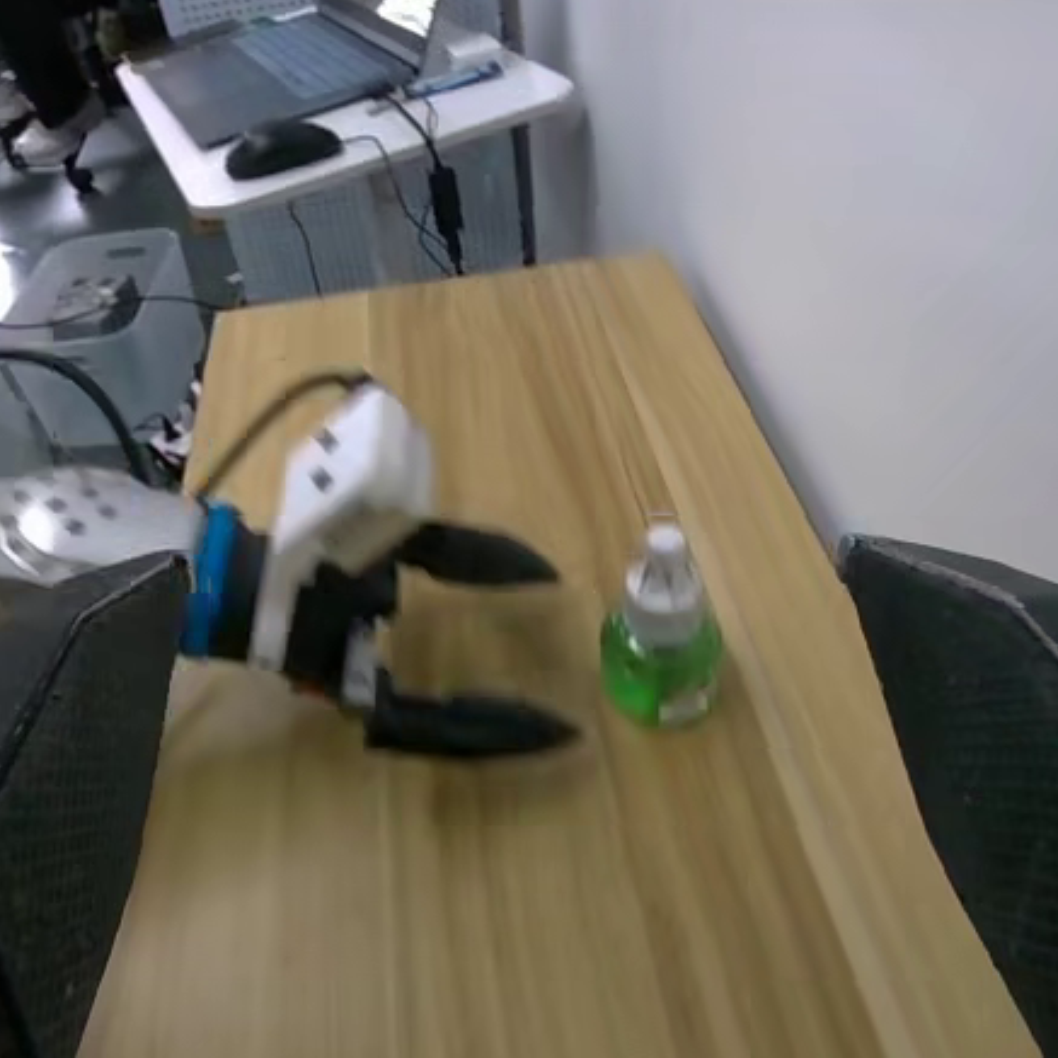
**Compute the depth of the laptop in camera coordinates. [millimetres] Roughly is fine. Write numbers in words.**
one thousand one hundred seven millimetres

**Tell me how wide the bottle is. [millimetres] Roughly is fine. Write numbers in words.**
forty millimetres

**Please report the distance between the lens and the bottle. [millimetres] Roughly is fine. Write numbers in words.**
three hundred twenty-seven millimetres

